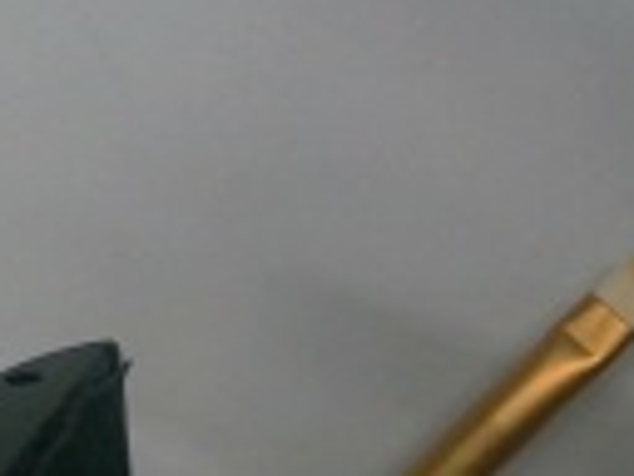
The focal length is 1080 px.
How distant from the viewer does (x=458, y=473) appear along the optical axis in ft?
0.406

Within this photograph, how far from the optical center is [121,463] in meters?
0.094

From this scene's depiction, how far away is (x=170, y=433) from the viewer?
13.0 centimetres

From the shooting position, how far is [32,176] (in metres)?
0.133

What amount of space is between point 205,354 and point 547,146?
0.048 m

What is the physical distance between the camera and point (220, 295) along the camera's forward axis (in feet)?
0.428

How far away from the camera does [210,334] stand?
0.130m

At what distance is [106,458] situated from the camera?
0.295 feet

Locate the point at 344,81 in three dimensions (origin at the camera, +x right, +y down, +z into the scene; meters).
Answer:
(0.004, -0.018, 0.131)

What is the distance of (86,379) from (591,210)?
0.215 feet

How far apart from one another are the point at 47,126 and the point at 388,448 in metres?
0.056

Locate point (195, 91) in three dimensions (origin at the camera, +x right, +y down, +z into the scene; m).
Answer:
(-0.014, -0.017, 0.132)

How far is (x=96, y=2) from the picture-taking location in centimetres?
13.4

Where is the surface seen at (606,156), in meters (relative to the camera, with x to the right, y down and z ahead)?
(0.035, -0.010, 0.127)

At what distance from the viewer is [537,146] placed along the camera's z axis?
12.8cm
